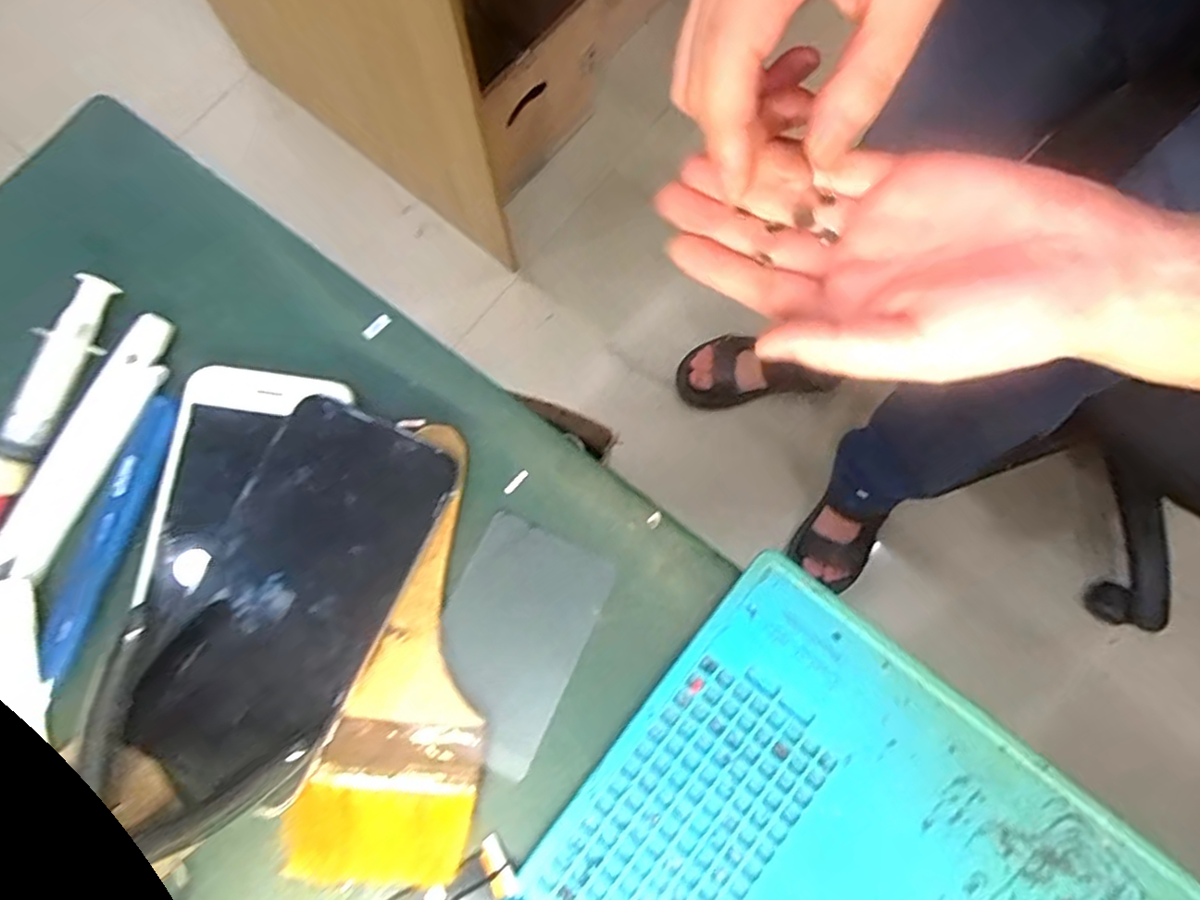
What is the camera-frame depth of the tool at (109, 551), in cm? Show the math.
Edge pixels: (171, 397), (43, 678)
Real size parallel to the image plane ≈ 11.7 cm
Size in the image = sqrt((171 - 43)^2 + (678 - 397)^2) = 309 px
Focal length ≈ 680 px
Depth = focal length * real size / size in the image = 680 * 11.7 / 309 = 25.7 cm
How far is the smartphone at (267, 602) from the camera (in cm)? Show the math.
Edge pixels: (381, 420), (184, 804)
Real size parallel to the image plane ≈ 16.2 cm
Size in the image = sqrt((381 - 184)^2 + (804 - 420)^2) = 432 px
Depth = focal length * real size / size in the image = 680 * 16.2 / 432 = 25.5 cm
